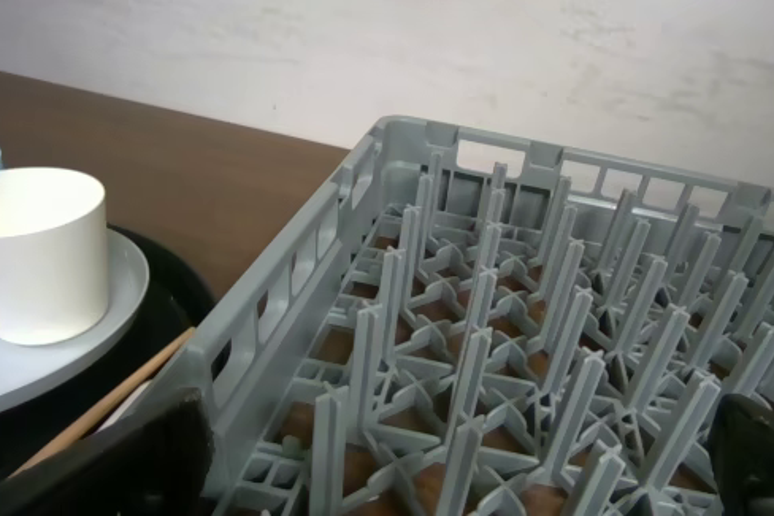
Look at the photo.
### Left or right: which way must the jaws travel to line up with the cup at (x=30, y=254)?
Left.

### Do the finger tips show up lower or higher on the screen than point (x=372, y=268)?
Lower.

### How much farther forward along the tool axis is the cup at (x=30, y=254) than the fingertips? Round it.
Roughly 15 centimetres.

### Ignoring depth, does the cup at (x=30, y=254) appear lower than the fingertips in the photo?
No.

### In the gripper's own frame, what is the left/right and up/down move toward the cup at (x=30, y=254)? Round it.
Left by 21 centimetres and down by 5 centimetres.

